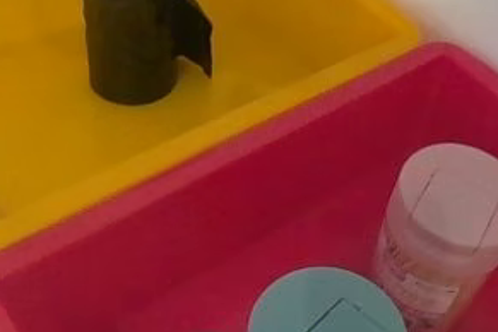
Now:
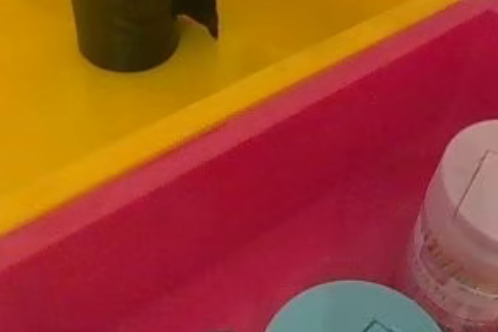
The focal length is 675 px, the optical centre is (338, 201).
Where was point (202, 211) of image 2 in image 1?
[200, 218]
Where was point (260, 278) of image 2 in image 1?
[248, 279]
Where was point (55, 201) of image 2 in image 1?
[82, 205]
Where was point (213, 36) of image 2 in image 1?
[207, 75]
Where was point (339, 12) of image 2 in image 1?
[317, 55]
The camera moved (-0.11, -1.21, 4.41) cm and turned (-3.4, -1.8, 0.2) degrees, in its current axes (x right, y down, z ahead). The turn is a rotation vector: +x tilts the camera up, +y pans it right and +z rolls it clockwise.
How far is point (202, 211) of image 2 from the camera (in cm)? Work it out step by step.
Match in image 1: (200, 218)
Lens distortion: small
With the camera's turn undone = (200, 218) rotated by (3.4, 1.8, -0.2) degrees = (222, 178)
Disparity in y = 178 − 211 = -33 px
Pixels from centre = 178 − 201 = -23 px
Depth = (focal length × move down − pixels from centre × move ahead) ÷ disparity = (675 × (-1.21) − (-23) × 4.41) ÷ (-33) = (-816.75 − (-101.43)) ÷ (-33) = -715.32 ÷ (-33) = 21.7 cm
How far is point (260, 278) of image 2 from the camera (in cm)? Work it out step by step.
Match in image 1: (248, 279)
Lens distortion: small
With the camera's turn undone = (248, 279) rotated by (3.4, 1.8, -0.2) degrees = (270, 239)
Disparity in y = 239 − 278 = -39 px
Pixels from centre = 239 − 201 = 38 px
Depth = (focal length × move down − pixels from centre × move ahead) ÷ disparity = (675 × (-1.21) − 38 × 4.41) ÷ (-39) = (-816.75 − 167.58) ÷ (-39) = -984.33 ÷ (-39) = 25.2 cm
